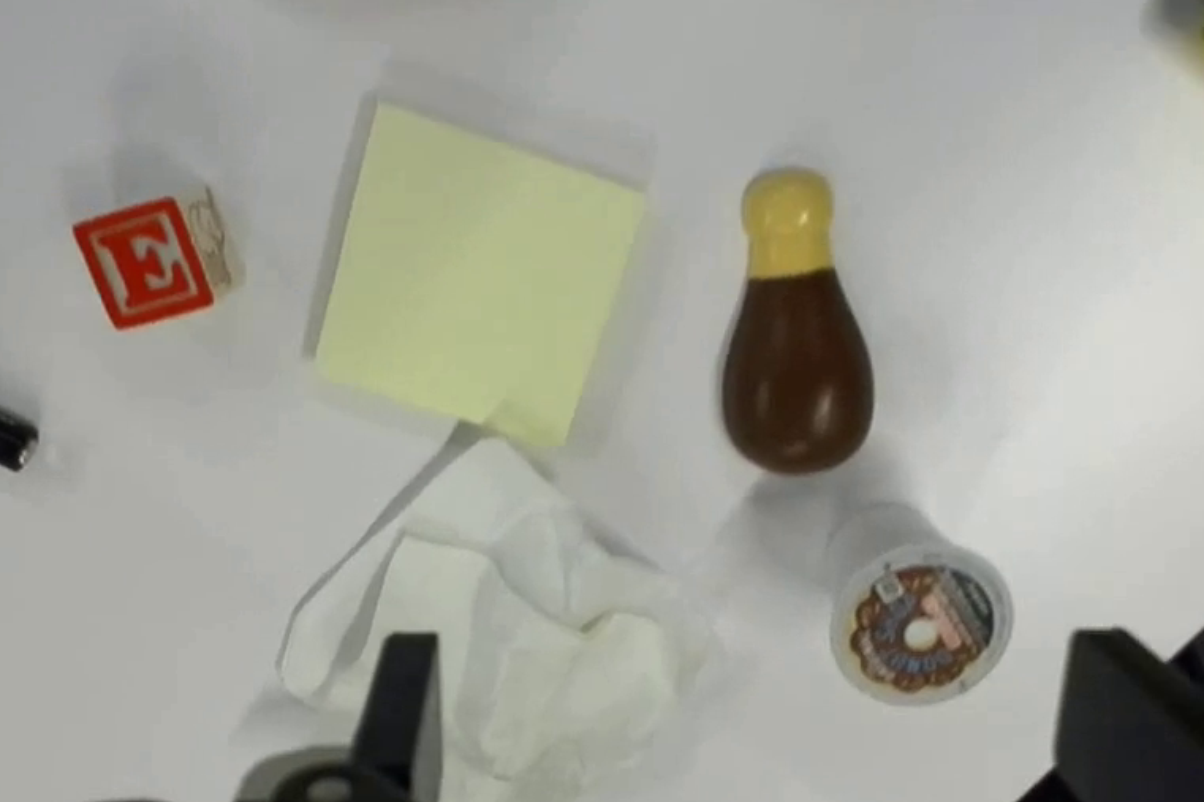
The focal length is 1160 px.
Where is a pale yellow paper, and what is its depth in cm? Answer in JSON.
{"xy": [486, 238], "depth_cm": 32.4}
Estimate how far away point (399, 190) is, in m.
0.321
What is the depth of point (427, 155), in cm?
31.7
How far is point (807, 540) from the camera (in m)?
0.366
